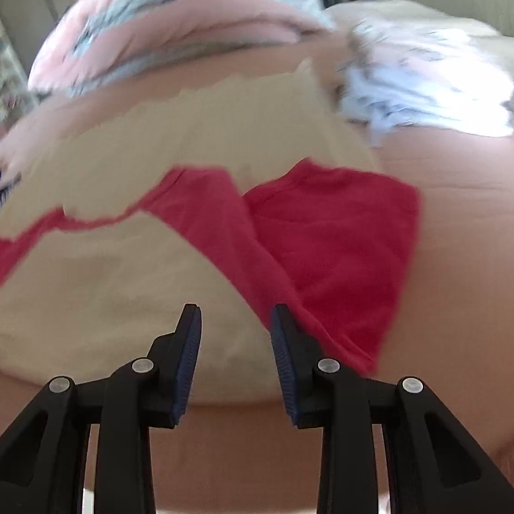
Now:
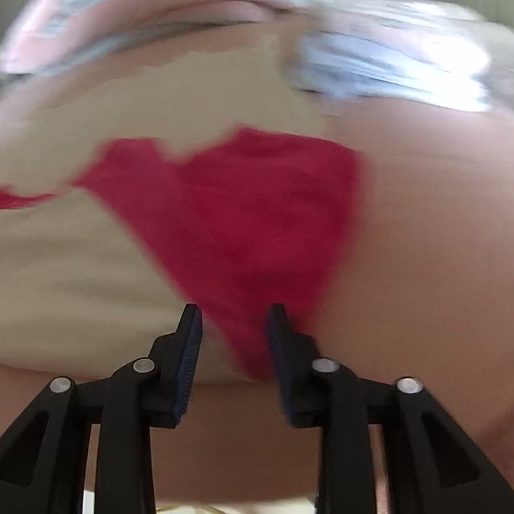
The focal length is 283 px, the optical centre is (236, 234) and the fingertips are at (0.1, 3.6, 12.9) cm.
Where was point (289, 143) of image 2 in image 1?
[349, 177]
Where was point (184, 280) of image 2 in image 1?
[253, 303]
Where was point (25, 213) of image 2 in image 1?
[82, 235]
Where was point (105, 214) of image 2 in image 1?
[170, 239]
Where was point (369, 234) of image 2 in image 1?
[427, 261]
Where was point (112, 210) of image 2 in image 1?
[177, 235]
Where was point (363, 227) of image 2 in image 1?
[421, 255]
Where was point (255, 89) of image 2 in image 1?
[302, 118]
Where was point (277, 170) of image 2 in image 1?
[342, 204]
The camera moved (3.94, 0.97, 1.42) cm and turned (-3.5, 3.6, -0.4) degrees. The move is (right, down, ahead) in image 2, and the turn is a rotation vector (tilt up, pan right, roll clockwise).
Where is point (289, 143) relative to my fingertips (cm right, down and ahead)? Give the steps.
Match in image 1: (349, 177)
Lens distortion: too large to triangulate
Depth ≈ 20.3 cm
Right of the camera ≈ 4.0 cm
Down from the camera ≈ -6.8 cm
Offset = (right, down, depth) − fingertips = (4.0, -6.8, 20.3) − (0.1, 3.6, 12.9) = (3.9, -10.4, 7.4) cm
Between the fingers? no
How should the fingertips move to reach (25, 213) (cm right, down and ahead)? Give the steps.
Match in image 1: (82, 235)
Lens distortion: too large to triangulate
Depth ≈ 22.6 cm
Right of the camera ≈ -21.3 cm
Down from the camera ≈ -2.2 cm
Offset = (right, down, depth) − fingertips = (-21.3, -2.2, 22.6) − (0.1, 3.6, 12.9) = (-21.4, -5.8, 9.7) cm
Between the fingers? no
